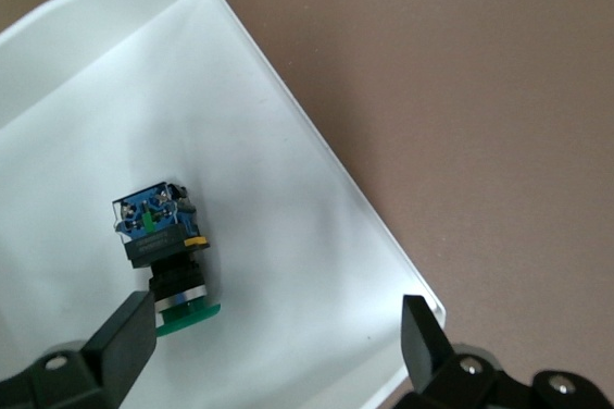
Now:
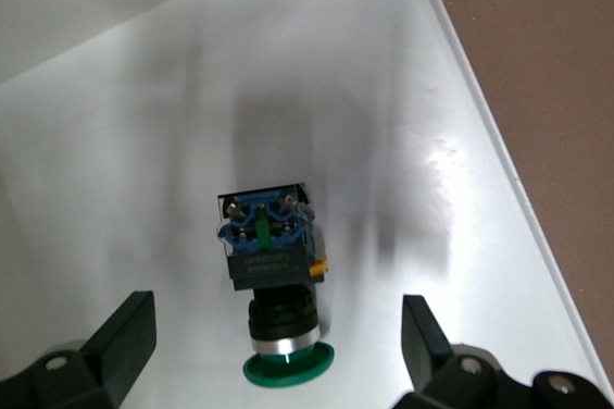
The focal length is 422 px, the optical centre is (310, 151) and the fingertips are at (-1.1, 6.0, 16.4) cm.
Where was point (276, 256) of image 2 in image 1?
[158, 235]
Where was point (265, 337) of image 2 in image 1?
[160, 296]
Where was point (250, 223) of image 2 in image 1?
[138, 217]
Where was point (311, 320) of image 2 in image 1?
[196, 279]
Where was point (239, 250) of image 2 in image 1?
[132, 237]
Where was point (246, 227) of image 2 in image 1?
[136, 221]
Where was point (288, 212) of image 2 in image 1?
[163, 203]
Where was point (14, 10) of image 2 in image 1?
out of view
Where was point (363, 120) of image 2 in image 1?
[218, 134]
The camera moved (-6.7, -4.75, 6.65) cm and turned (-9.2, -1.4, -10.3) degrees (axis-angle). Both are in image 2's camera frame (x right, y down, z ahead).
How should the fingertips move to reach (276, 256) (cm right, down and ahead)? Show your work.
Same point in image 1: (158, 235)
Lens distortion: small
With the camera's turn undone = (158, 235) rotated by (9.2, 1.4, 10.3) degrees = (165, 139)
Shift in y = 139 - 256 = -117 px
Pixels from centre = 139 - 151 = -12 px
Depth = (focal length * move down - pixels from centre * move ahead) / shift = (422 * (-4.75) - (-12) * 6.65) / (-117) = (-2004.5 - (-79.8)) / (-117) = -1924.7 / (-117) = 16.5 cm
Right of the camera = (x - centre x) * depth / focal length = (276 - 310) * 16.5 / 422 = -1.3 cm
Down from the camera = (y - centre y) * depth / focal length = (256 - 151) * 16.5 / 422 = 4.1 cm
Offset = (right, down, depth) - fingertips = (-1.3, 4.1, 16.5) - (-1.1, 6.0, 16.4) = (-0.2, -1.9, 0.1) cm
Between the fingers? no
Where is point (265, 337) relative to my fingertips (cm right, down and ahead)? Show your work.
Same point in image 1: (160, 296)
Lens distortion: small
With the camera's turn undone = (160, 296) rotated by (9.2, 1.4, 10.3) degrees = (160, 197)
Shift in y = 197 - 337 = -140 px
Pixels from centre = 197 - 151 = 46 px
Depth = (focal length * move down - pixels from centre * move ahead) / shift = (422 * (-4.75) - 46 * 6.65) / (-140) = (-2004.5 - 305.9) / (-140) = -2310.4 / (-140) = 16.5 cm
Right of the camera = (x - centre x) * depth / focal length = (265 - 310) * 16.5 / 422 = -1.8 cm
Down from the camera = (y - centre y) * depth / focal length = (337 - 151) * 16.5 / 422 = 7.3 cm
Offset = (right, down, depth) - fingertips = (-1.8, 7.3, 16.5) - (-1.1, 6.0, 16.4) = (-0.7, 1.3, 0.1) cm
Between the fingers? maybe
